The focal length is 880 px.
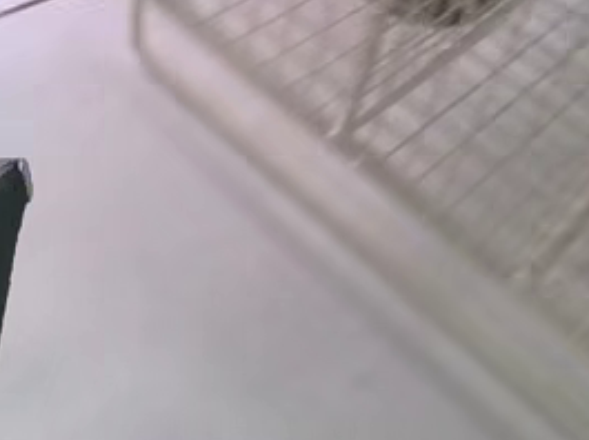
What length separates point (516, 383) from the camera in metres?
0.257

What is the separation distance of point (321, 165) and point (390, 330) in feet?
0.198

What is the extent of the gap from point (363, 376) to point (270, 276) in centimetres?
4.0

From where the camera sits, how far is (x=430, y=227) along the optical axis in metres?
0.281

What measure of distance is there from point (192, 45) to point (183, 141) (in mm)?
44

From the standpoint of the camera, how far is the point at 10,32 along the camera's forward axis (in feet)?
0.982

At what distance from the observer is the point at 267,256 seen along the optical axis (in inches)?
10.53

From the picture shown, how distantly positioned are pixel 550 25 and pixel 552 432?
167mm

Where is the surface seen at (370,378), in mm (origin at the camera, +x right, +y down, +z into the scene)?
(21, 43, 249)

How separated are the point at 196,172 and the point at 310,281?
5.1 cm

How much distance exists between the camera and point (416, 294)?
26.8cm

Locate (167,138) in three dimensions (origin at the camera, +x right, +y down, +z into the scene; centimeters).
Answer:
(-4.1, -2.7, 28.6)

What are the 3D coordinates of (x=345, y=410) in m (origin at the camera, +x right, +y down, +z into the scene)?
(0.014, 0.050, 0.242)

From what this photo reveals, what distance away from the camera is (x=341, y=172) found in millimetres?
289

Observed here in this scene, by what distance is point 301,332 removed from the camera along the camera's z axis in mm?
254

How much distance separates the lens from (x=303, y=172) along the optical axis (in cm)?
28.7

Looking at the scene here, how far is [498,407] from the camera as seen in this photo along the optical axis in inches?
9.91
